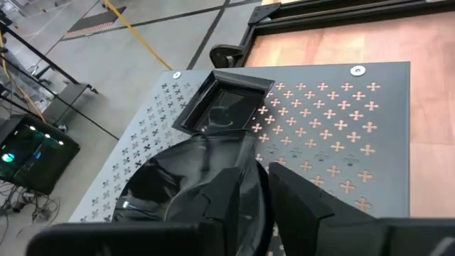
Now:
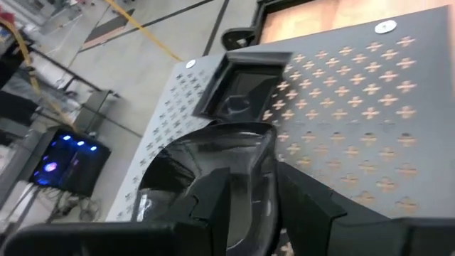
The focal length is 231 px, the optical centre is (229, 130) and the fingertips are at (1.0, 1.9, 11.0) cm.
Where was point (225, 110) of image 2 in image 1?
[205, 124]
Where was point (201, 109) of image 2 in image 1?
[182, 122]
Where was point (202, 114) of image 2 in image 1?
[182, 127]
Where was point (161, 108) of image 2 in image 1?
[141, 114]
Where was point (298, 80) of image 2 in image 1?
[277, 106]
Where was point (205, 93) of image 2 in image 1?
[188, 106]
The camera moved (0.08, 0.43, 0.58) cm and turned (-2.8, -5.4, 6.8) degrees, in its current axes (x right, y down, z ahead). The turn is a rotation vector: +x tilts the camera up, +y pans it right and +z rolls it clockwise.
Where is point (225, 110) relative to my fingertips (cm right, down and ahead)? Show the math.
Match in image 1: (205, 124)
Lens distortion: small
With the camera's turn undone = (205, 124) rotated by (2.8, 5.4, -6.8) degrees = (226, 114)
Parallax in y = 114 − 110 = 4 px, too small to triangulate
Depth by eye ≈ 18.5 cm
Right of the camera = (x − centre x) × depth ÷ focal length = (225 − 229) × 18.5 ÷ 231 = -0.3 cm
Down from the camera = (y − centre y) × depth ÷ focal length = (110 − 130) × 18.5 ÷ 231 = -1.6 cm
From the fingertips = (right, down, depth) − fingertips = (-0.3, -1.6, 18.5) − (1.0, 1.9, 11.0) = (-1.3, -3.5, 7.5) cm
Would closing now pinch that exact spot? no
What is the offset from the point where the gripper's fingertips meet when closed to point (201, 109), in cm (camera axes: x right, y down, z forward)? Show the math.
Match in image 1: (182, 122)
Lens distortion: small
With the camera's turn undone = (182, 122) rotated by (2.8, 5.4, -6.8) degrees = (203, 115)
Parallax in y = 115 − 109 = 6 px, too small to triangulate
Depth by eye ≈ 18.6 cm
Right of the camera = (x − centre x) × depth ÷ focal length = (201 − 229) × 18.6 ÷ 231 = -2.3 cm
Down from the camera = (y − centre y) × depth ÷ focal length = (109 − 130) × 18.6 ÷ 231 = -1.7 cm
From the fingertips = (right, down, depth) − fingertips = (-2.3, -1.7, 18.6) − (1.0, 1.9, 11.0) = (-3.3, -3.6, 7.6) cm
Would closing now pinch that exact spot? no
